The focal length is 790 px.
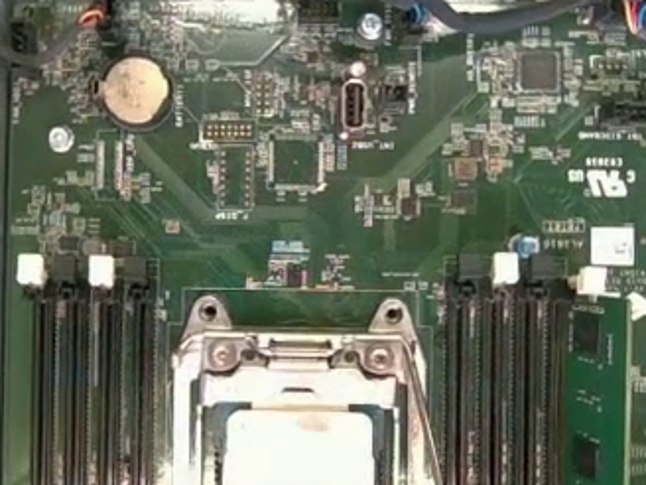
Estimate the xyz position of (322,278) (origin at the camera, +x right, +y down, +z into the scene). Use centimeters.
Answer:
(-0.1, 1.1, 23.8)

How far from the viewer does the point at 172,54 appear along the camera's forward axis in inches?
9.32

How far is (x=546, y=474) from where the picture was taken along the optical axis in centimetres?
23.7

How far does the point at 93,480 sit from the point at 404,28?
164 mm

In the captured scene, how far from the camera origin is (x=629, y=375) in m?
0.208

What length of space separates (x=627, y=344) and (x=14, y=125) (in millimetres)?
186

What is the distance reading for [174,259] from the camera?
235 millimetres

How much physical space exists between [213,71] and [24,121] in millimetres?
60

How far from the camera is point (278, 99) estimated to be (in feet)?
0.781

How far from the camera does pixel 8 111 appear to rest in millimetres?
234

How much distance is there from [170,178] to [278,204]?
0.034m

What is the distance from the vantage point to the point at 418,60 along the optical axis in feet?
0.790

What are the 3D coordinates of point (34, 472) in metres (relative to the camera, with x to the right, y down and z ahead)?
(-0.086, 0.069, 0.228)

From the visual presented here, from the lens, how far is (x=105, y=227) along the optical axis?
0.234 meters
